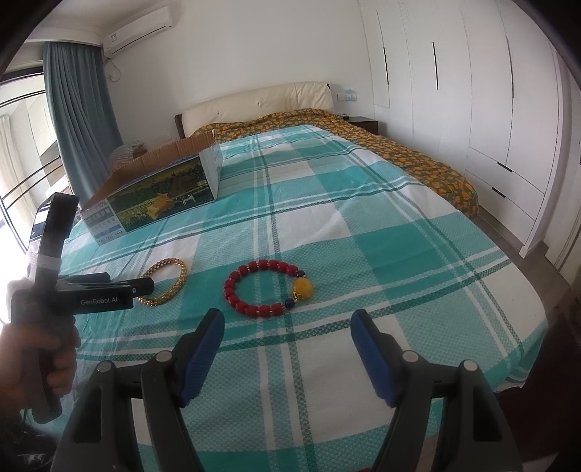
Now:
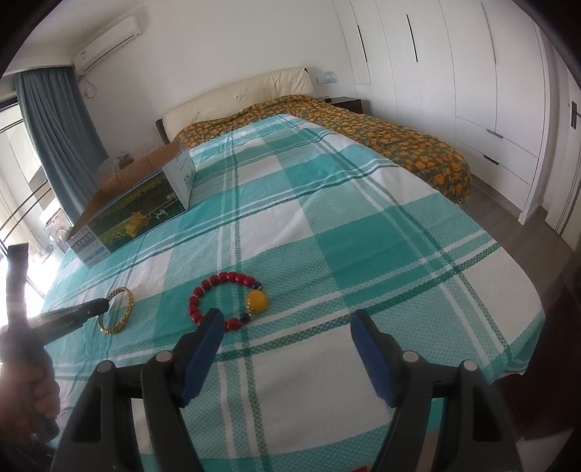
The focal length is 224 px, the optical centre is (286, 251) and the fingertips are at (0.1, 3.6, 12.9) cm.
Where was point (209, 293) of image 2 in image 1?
[246, 278]
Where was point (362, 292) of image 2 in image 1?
[400, 288]
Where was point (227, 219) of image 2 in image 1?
[262, 212]
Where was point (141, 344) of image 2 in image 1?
[162, 325]
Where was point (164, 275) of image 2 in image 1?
[192, 259]
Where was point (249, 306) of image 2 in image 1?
[296, 292]
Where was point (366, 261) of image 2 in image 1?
[402, 262]
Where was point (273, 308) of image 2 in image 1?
[317, 296]
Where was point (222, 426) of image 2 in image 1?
[260, 415]
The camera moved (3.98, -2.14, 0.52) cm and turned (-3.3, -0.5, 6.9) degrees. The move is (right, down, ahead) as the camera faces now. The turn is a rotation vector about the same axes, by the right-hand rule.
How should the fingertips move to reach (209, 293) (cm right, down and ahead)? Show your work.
In image 1: (246, 278)
Lens distortion: too large to triangulate
Estimated depth ≈ 19.8 cm
Right of the camera ≈ -7.2 cm
Down from the camera ≈ 3.9 cm
From the fingertips = (right, down, depth) - fingertips = (-7.2, 3.9, 19.8) - (0.1, 3.6, 12.9) = (-7.3, 0.3, 6.9) cm
Would closing now pinch that exact spot? no
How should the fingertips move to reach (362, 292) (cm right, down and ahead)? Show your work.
In image 1: (400, 288)
Lens distortion: too large to triangulate
Estimated depth ≈ 15.7 cm
Right of the camera ≈ 5.6 cm
Down from the camera ≈ 3.1 cm
From the fingertips = (right, down, depth) - fingertips = (5.6, 3.1, 15.7) - (0.1, 3.6, 12.9) = (5.5, -0.5, 2.8) cm
Would closing now pinch that exact spot? no
